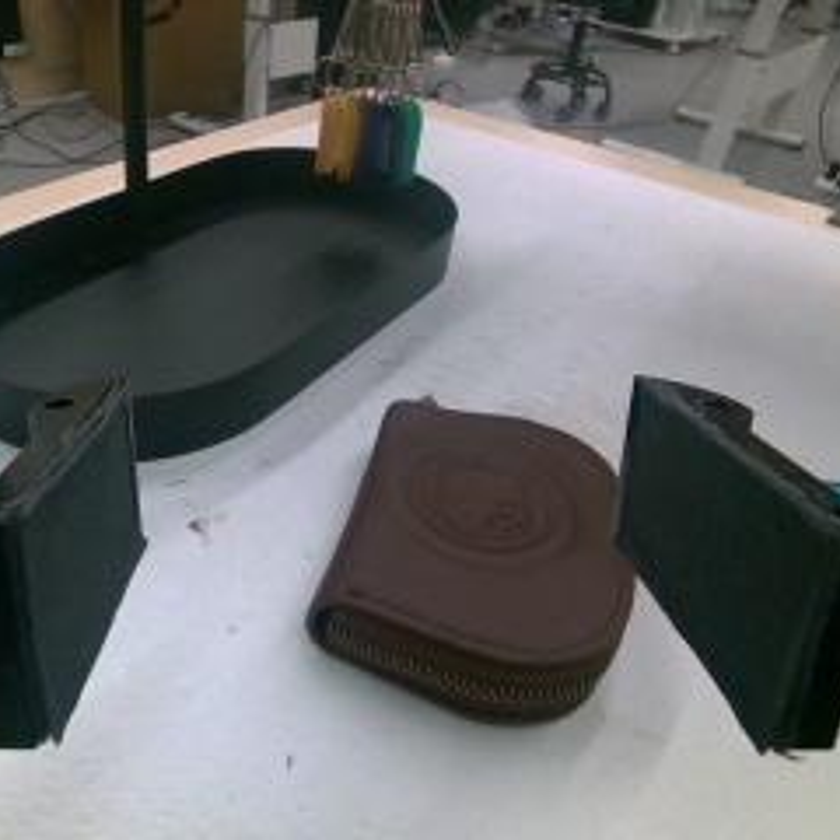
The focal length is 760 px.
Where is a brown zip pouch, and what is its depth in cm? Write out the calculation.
Position in the image: (477, 586)
Edge pixels: (355, 511), (629, 618)
Size in pixels = sqrt((629 - 355)^2 + (618 - 511)^2) = 294 px
Actual size: about 8.2 cm
Depth = focal length * actual size / size in pixels = 760 * 8.2 / 294 = 21.2 cm
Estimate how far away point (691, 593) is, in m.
0.093
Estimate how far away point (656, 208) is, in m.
0.531
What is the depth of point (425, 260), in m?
0.381
